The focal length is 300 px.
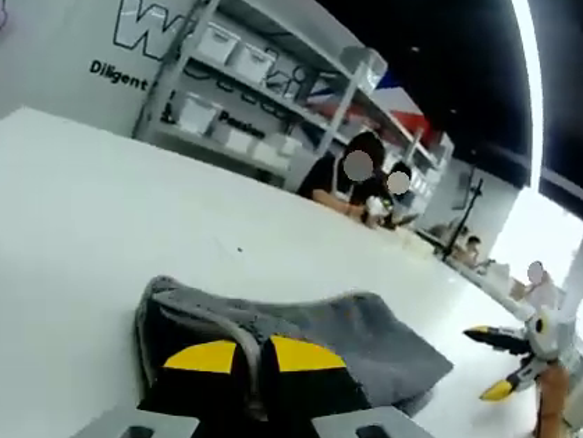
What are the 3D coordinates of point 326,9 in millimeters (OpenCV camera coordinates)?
(480, -2358, 2727)

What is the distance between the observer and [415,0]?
2.135 metres

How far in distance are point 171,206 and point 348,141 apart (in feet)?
8.962

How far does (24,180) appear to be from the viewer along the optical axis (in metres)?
0.274

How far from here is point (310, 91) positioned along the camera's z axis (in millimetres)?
3095

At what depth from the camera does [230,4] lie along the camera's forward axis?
183.1cm

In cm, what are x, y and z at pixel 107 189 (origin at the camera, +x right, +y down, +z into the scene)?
(-28.6, -4.5, 39.7)

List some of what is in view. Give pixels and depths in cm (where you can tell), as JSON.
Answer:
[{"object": "shelves", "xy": [260, 89], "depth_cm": 204.6}, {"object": "grey towel", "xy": [359, 335]}]

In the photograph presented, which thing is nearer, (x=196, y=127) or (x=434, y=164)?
(x=196, y=127)

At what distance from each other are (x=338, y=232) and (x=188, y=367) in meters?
0.917

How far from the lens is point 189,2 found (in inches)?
75.02

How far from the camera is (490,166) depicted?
5.350 meters

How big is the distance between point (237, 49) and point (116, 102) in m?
1.088

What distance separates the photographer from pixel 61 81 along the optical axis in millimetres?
1568

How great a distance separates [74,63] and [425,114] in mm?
5181

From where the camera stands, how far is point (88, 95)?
178.7cm

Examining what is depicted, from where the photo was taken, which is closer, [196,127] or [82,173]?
[82,173]

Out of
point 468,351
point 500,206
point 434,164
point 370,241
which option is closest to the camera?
point 468,351
